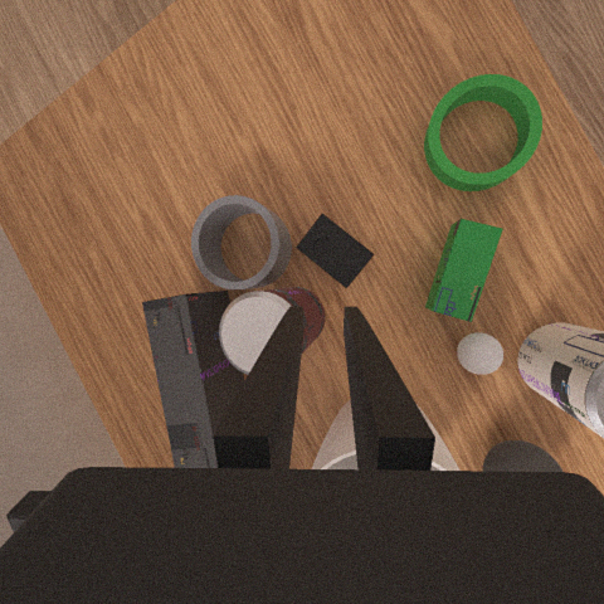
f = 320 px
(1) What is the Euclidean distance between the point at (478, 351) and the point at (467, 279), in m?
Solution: 0.066 m
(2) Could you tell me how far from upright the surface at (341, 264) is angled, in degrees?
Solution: 90°
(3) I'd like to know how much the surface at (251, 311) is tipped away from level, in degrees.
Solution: 0°
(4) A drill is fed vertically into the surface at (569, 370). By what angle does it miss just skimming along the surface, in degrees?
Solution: 0°
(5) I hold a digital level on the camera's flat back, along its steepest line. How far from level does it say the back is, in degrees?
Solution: 13°
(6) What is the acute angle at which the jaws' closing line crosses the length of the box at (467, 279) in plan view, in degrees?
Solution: 74°
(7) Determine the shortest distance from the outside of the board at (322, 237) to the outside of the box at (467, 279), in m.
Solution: 0.065 m
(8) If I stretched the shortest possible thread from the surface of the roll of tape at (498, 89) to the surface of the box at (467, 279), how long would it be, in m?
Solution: 0.035 m
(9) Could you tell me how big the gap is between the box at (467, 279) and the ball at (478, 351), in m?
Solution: 0.015 m
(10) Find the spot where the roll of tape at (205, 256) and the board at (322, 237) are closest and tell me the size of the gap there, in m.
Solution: 0.007 m
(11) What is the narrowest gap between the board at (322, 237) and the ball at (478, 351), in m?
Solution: 0.120 m
